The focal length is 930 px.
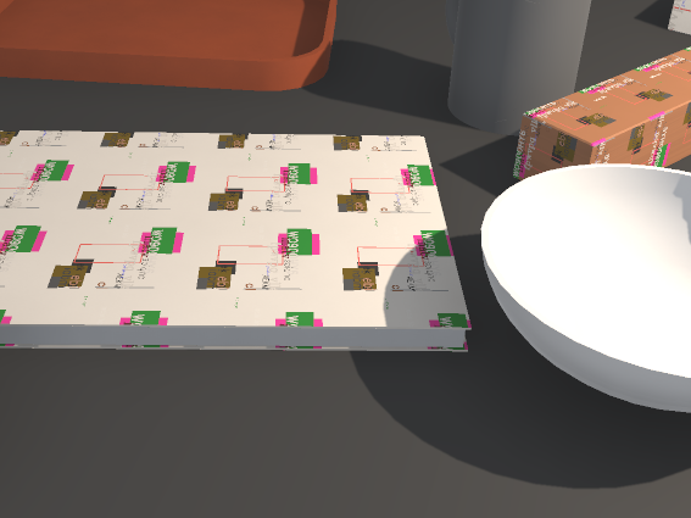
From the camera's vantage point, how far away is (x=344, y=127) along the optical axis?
552mm

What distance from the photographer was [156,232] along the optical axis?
1.407ft

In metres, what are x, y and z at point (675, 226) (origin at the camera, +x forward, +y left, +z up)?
(0.432, -0.152, 0.015)

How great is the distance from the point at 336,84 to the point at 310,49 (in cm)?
5.4

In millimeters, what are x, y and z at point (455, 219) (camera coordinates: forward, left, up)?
(472, -56, 20)

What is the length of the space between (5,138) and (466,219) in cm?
25.1

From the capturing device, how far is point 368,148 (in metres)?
0.505

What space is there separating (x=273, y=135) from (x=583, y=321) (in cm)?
20.3

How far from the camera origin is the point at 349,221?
1.455 feet

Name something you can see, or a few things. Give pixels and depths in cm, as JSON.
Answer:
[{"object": "bowl", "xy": [653, 284], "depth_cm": 42.6}, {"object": "book", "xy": [205, 241], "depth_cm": 42.4}]

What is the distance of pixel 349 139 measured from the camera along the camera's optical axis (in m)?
0.512

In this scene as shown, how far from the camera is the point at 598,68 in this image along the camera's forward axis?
63.9 centimetres

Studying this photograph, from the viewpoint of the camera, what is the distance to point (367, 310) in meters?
0.388

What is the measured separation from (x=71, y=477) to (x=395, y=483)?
11.3 centimetres

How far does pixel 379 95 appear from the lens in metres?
0.590
